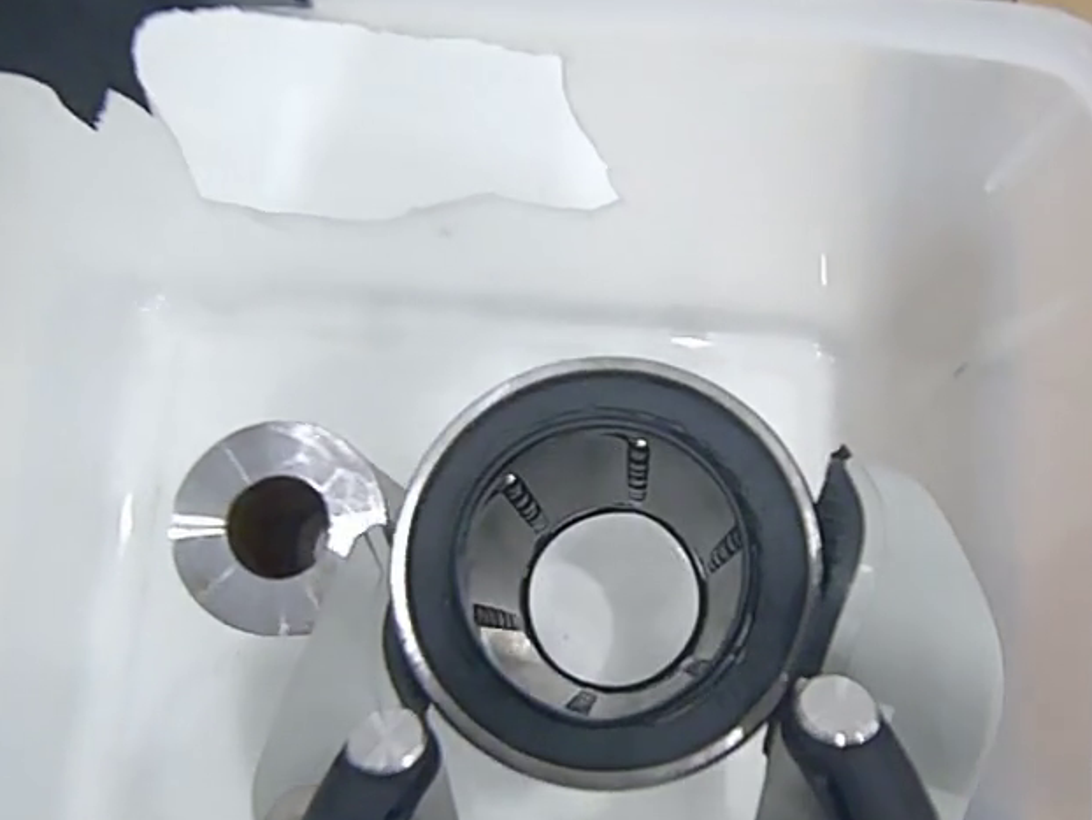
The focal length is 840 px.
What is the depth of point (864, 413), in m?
0.20
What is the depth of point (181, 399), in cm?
19.9
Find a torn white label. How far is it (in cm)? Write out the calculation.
Pixel: (292, 115)
Edges: (148, 97), (595, 150)
Size in the image = sqrt((595 - 148)^2 + (150 - 97)^2) = 450 px
Real size ≈ 7.2 cm
Distance from the camera = focal length * real size / size in the image = 840 * 7.2 / 450 = 13.4 cm
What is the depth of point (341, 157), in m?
0.15
